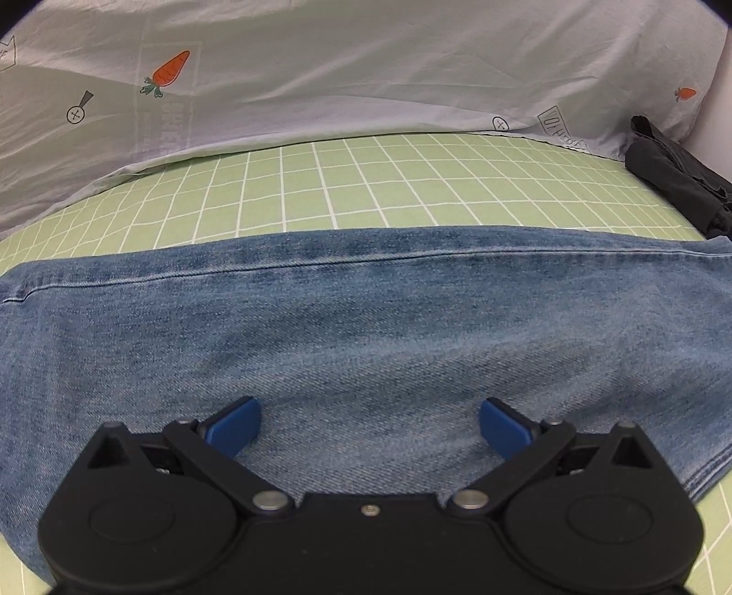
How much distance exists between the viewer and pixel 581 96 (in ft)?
1.22

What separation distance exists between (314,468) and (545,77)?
1.818ft

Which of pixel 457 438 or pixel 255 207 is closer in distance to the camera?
pixel 457 438

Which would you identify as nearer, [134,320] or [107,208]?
[134,320]

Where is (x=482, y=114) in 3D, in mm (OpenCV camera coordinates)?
(160, -296, 416)

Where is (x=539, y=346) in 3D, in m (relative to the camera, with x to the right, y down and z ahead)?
(0.082, 0.015, 0.153)

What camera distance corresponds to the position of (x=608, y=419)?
0.14 metres

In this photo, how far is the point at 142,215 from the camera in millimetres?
273

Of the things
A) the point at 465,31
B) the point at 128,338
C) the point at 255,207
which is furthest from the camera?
the point at 465,31

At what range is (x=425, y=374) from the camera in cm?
15.3

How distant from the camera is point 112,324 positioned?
0.509 feet

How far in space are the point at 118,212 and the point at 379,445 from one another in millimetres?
360

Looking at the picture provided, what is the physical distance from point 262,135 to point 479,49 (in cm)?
31.6

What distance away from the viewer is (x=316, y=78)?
34.7cm

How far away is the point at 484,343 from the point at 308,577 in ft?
0.46

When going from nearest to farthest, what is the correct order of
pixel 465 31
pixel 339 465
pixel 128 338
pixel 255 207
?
pixel 339 465 < pixel 128 338 < pixel 255 207 < pixel 465 31

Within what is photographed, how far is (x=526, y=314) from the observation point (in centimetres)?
18.0

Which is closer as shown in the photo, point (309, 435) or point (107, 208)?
point (309, 435)

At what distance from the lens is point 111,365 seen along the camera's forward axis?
0.468ft

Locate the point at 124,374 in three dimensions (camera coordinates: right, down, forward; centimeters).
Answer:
(-13.0, 3.0, 14.1)

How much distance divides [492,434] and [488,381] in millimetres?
37

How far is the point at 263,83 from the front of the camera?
1.090 ft

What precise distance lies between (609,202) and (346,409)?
38.5 centimetres
